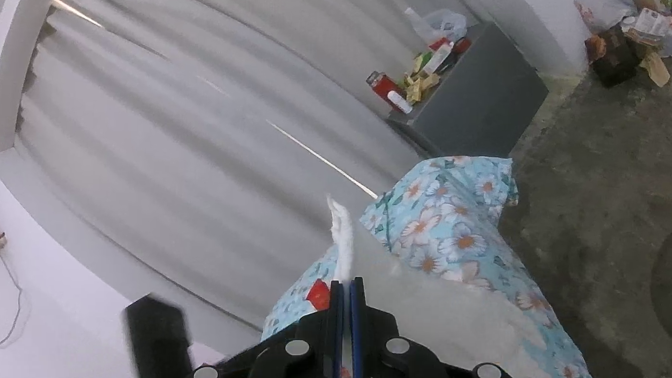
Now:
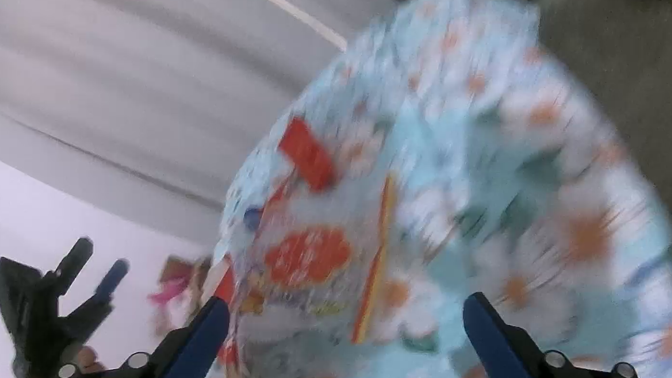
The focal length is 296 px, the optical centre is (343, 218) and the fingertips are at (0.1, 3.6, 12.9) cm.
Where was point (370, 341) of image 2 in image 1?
out of view
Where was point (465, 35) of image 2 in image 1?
[430, 220]
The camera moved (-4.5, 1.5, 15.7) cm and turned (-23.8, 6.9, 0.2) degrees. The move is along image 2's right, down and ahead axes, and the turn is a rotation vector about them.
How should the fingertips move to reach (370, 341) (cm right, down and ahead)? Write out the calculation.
In image 1: out of view, so can't triangulate
Depth ~ 18.9 cm
Right of the camera ~ 1.9 cm
Down from the camera ~ 8.4 cm
From the fingertips = (right, down, depth) - fingertips = (1.9, 8.4, 18.9) - (0.1, 3.6, 12.9) = (1.8, 4.8, 6.0) cm
Would closing now pinch that exact spot? no
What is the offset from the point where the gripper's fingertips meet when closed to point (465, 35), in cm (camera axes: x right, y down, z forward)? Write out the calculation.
In image 1: (430, 220)
Lens distortion: too large to triangulate
Depth ~ 22.9 cm
Right of the camera ~ 11.9 cm
Down from the camera ~ -17.8 cm
From the fingertips = (right, down, depth) - fingertips = (11.9, -17.8, 22.9) - (0.1, 3.6, 12.9) = (11.8, -21.4, 10.0) cm
Would closing now pinch that exact spot? no
